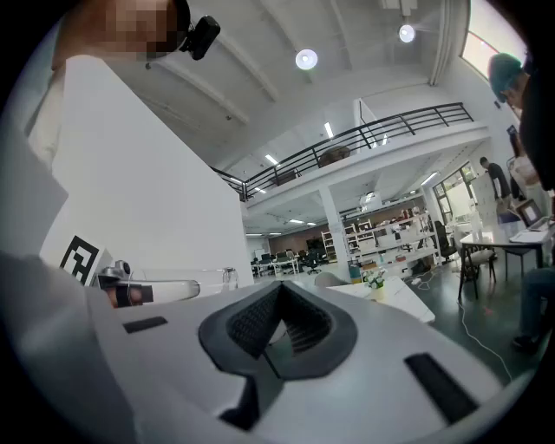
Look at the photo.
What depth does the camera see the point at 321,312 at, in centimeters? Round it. 6 centimeters.
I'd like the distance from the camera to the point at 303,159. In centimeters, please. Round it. 353 centimeters.
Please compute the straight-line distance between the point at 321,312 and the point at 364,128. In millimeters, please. 4101 millimeters.
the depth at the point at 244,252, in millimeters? 1521 millimeters.
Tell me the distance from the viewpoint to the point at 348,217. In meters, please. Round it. 2.66 meters.
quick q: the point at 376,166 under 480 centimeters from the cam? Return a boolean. True
